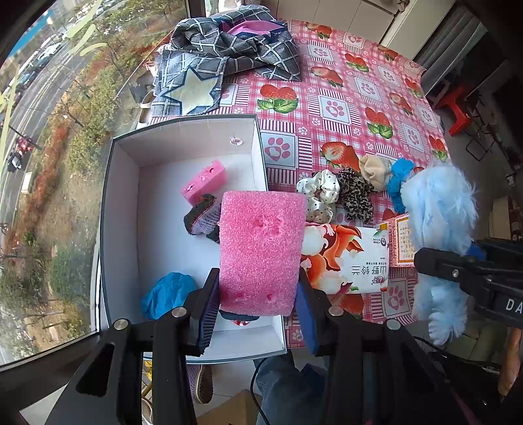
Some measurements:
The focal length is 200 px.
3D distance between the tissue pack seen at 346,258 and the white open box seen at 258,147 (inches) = 7.0
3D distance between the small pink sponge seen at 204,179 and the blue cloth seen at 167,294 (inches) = 6.3
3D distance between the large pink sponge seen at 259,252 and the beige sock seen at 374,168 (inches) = 12.2
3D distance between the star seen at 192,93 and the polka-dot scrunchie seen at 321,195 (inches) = 12.3
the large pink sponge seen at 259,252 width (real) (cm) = 4.2
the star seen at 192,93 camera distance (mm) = 324
